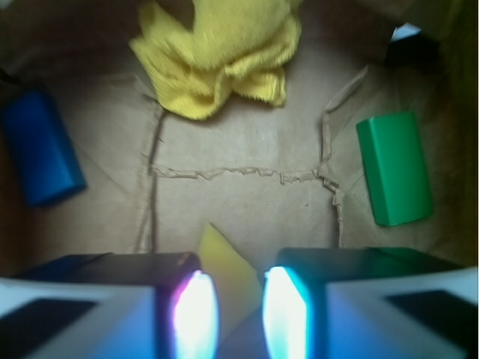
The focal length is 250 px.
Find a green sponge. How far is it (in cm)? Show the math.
Pixel: (394, 167)
Edge pixels: (383, 115), (406, 223)
Apparent span = √((406 − 383)² + (223 − 115)²) = 110 px
Actual span ≈ 6.2 cm
Depth = focal length × actual span / apparent span = 250 × 6.2 / 110 = 14.1 cm
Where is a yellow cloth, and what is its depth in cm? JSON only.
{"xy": [224, 53], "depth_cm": 11.3}
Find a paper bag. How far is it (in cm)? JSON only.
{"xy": [247, 202], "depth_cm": 14.8}
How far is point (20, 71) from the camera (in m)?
0.137
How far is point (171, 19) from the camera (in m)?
0.124
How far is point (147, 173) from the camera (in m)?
0.146
